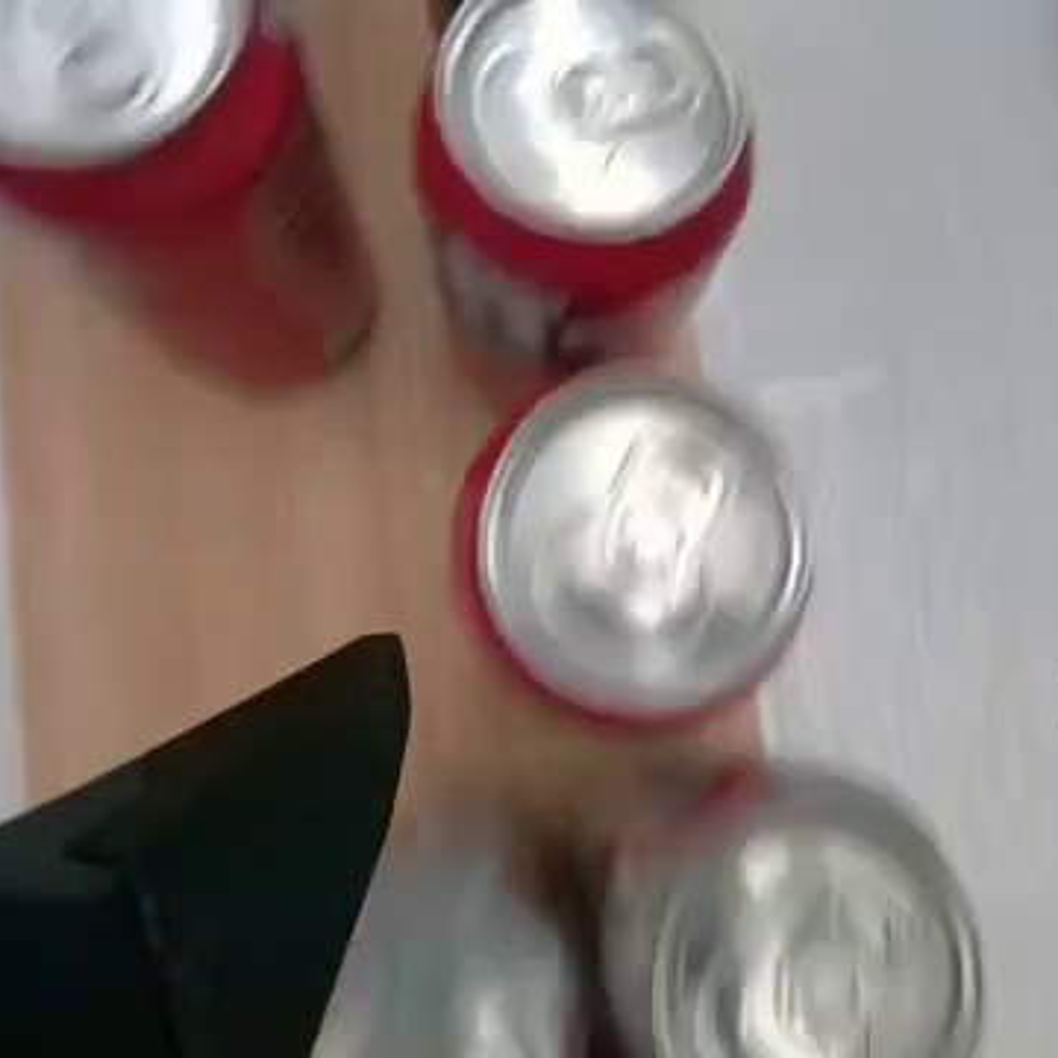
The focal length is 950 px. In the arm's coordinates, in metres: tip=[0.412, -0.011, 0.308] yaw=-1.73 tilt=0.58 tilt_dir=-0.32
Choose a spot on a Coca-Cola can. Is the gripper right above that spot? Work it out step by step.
Coca-Cola can: pixel (786, 921)
Where the gripper would land: (689, 702)
Error right in the image ≈ 0.015 m
Error up in the image ≈ -0.033 m
Image right, in the arm's axes = (cos(yaw), sin(yaw)) = (cos(-1.73), sin(-1.73)) = (-0.159, -0.987)
Image up, in the arm's axes = (-sin(yaw), cos(yaw)) = (0.987, -0.159)
Move = error right × image right + error up × image up = 0.015 × (-0.159, -0.987) + (-0.033) × (0.987, -0.159) = (-0.035, -0.010) m
New position = tip + move = (0.412, -0.011) + (-0.035, -0.010) = (0.377, -0.021) m
Length of the move = √((-0.035)² + (-0.010)²) = 0.036 m
Lined up (within 0.02 m)? 0.036 ≥ 0.02, so no
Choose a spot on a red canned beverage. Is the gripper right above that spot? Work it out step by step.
Red canned beverage: pixel (583, 116)
Where the gripper would land: (689, 702)
Error right in the image ≈ -0.018 m
Error up in the image ≈ 0.096 m
Image right, in the arm's axes = (cos(yaw), sin(yaw)) = (cos(-1.73), sin(-1.73)) = (-0.159, -0.987)
Image up, in the arm's axes = (-sin(yaw), cos(yaw)) = (0.987, -0.159)
Move = error right × image right + error up × image up = -0.018 × (-0.159, -0.987) + 0.096 × (0.987, -0.159) = (0.098, 0.003) m
New position = tip + move = (0.412, -0.011) + (0.098, 0.003) = (0.510, -0.008) m
Length of the move = √(0.098² + 0.003²) = 0.098 m
Lined up (within 0.02 m)? 0.098 ≥ 0.02, so no
